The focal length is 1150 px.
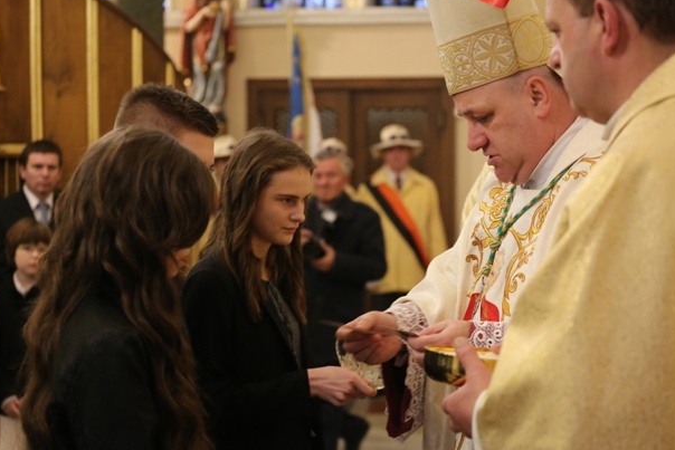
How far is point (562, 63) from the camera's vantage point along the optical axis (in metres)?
1.97

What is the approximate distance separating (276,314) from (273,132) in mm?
569

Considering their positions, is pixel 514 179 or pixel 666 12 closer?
pixel 666 12

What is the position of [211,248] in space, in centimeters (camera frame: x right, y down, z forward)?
(-34, 6, 315)

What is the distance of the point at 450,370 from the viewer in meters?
2.18

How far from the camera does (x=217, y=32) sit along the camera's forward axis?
11.6 m

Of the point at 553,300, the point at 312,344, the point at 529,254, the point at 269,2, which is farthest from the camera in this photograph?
the point at 269,2

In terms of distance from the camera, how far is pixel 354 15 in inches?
468

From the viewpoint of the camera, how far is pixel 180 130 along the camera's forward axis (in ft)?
9.24

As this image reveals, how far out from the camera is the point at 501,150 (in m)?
2.93

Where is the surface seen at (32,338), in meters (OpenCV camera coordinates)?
(-0.53, 0.20, 2.00)

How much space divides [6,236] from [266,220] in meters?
2.55

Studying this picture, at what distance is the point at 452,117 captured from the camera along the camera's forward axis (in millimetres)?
11925

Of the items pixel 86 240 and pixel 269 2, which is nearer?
pixel 86 240

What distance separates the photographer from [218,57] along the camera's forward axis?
11.7 meters

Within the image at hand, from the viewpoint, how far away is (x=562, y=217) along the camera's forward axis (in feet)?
6.28

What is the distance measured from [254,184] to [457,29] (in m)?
0.71

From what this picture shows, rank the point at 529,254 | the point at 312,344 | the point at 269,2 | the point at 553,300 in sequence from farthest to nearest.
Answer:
the point at 269,2 → the point at 312,344 → the point at 529,254 → the point at 553,300

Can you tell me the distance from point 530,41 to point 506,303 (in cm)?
70

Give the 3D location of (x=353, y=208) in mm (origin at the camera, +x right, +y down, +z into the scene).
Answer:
(92, -95, 6504)

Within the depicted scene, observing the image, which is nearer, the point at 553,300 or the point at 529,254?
the point at 553,300

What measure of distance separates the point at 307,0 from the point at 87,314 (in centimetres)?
1083

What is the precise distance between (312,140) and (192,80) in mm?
2508
